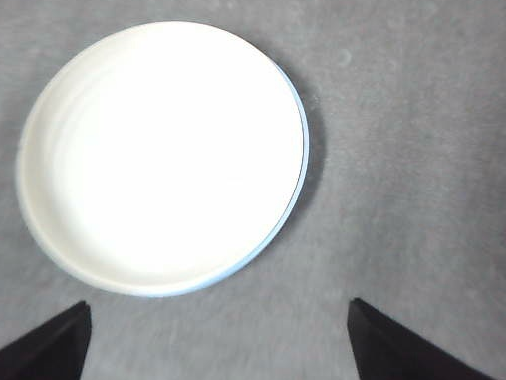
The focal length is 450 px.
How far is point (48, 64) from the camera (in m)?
0.405
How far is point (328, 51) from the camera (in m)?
0.344
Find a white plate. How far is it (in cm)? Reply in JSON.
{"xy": [161, 160], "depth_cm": 34.5}
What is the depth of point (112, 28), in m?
0.403
